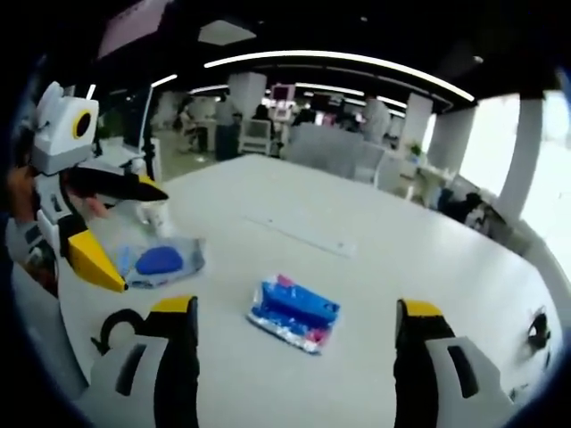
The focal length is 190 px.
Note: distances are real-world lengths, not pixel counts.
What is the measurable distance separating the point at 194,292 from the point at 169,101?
235.55 inches

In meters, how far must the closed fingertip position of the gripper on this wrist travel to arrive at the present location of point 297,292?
0.20

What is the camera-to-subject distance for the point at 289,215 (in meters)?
0.56

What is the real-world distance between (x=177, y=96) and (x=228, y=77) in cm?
162.7

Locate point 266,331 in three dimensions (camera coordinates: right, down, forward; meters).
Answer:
(-0.042, 0.176, 0.251)

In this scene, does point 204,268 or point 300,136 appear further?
point 300,136

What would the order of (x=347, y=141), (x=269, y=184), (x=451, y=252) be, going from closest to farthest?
(x=451, y=252), (x=269, y=184), (x=347, y=141)

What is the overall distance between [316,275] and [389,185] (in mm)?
2663

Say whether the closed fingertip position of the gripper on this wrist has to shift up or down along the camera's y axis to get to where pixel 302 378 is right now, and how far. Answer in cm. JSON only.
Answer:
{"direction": "down", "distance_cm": 16.7}

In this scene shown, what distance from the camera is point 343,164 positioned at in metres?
1.17

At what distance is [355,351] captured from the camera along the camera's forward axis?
0.23m

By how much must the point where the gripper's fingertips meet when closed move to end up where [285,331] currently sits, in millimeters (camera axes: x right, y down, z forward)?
(-23, 118, 123)

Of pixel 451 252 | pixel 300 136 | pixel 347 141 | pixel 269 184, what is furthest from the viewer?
pixel 300 136

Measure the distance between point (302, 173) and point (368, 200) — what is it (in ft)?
1.17

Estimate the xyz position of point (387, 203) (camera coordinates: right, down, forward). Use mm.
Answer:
(412, -59, 761)

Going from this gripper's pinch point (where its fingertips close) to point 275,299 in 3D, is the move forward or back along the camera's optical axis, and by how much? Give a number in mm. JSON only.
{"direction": "forward", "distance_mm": 149}

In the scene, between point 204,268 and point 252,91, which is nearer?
point 204,268

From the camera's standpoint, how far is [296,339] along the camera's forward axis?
0.24 meters

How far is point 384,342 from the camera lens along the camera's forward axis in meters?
0.24

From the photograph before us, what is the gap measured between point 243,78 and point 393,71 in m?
3.96

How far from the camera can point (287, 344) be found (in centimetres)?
23.6

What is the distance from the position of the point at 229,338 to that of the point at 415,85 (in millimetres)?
5615

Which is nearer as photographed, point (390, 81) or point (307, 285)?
point (307, 285)

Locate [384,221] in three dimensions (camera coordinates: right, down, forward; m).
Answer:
(0.318, 0.016, 0.609)

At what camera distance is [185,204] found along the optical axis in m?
0.53

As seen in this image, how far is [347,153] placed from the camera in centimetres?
114.3

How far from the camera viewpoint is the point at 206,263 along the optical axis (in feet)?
1.15
